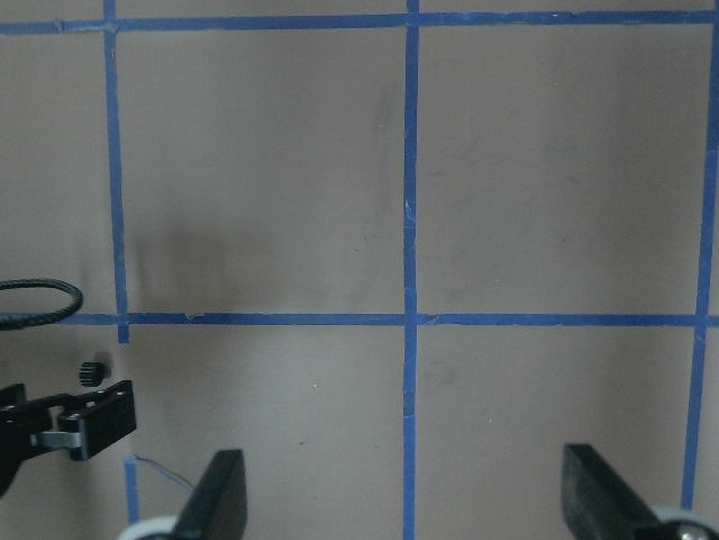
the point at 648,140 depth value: 16.3 inches.
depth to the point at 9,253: 17.5 inches.
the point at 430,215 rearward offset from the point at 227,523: 11.8 inches.
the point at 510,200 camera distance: 16.7 inches.
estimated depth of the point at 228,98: 16.6 inches.
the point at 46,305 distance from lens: 17.7 inches.
